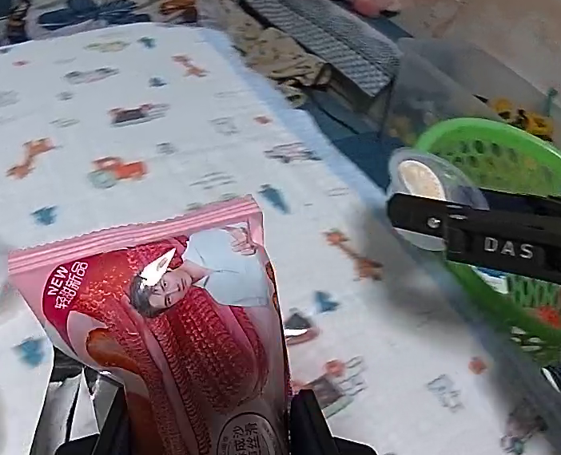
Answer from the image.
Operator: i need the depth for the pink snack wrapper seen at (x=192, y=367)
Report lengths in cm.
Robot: 10.3 centimetres
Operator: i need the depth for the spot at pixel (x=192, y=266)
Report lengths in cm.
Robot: 11.5 centimetres
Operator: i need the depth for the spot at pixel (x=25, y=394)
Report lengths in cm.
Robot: 21.5 centimetres
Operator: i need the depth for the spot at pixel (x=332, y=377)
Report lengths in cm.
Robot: 27.4 centimetres
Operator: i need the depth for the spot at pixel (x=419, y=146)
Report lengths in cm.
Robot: 43.8 centimetres
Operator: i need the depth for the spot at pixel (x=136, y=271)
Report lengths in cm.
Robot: 11.7 centimetres
